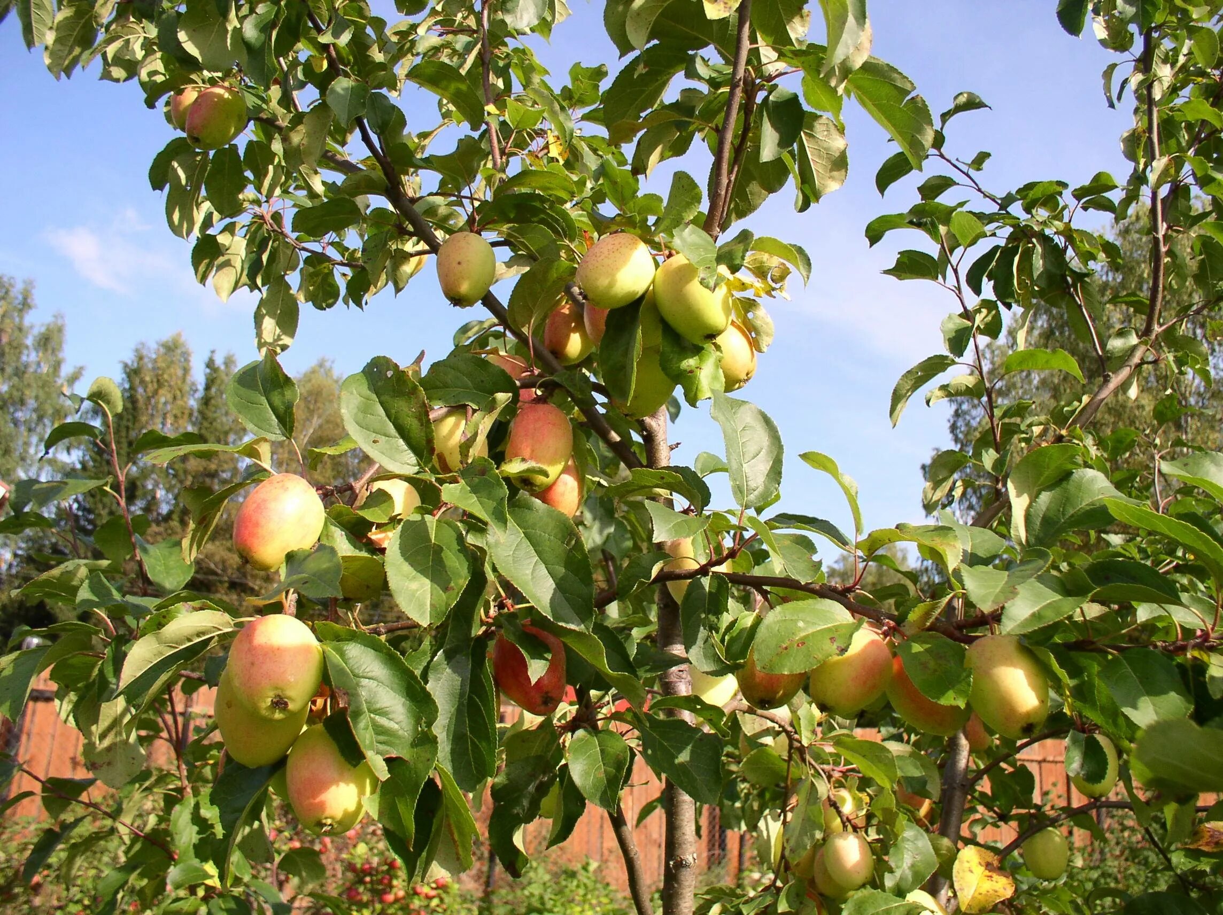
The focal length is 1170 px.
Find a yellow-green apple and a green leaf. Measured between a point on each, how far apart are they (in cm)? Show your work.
Yellow-green apple: at (325, 784), depth ≈ 68.7 cm
Green leaf: at (379, 696), depth ≈ 64.6 cm
Gap across the image ≈ 7.2 cm
Depth gap = 68.7 - 64.6 = 4.1 cm
Straight-line distance = sqrt(gap across the image^2 + depth gap^2) = sqrt(7.2^2 + 4.1^2) = 8.3 cm
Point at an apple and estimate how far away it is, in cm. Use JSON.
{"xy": [275, 667], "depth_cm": 64.6}
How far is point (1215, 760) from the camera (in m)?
0.459
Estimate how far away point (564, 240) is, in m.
0.936
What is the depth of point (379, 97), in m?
1.002
